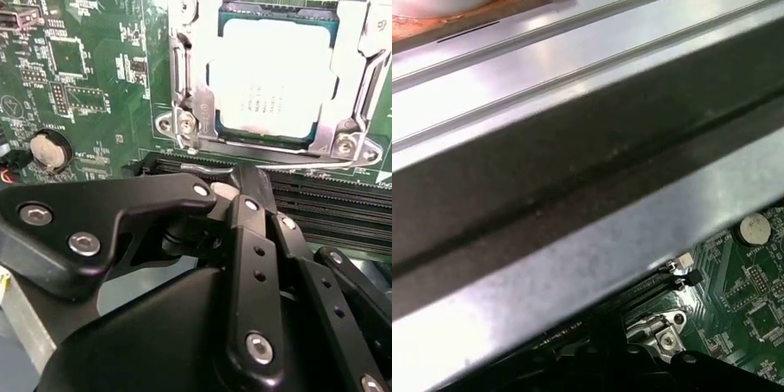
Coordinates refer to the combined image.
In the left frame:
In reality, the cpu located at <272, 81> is 5 centimeters wide.
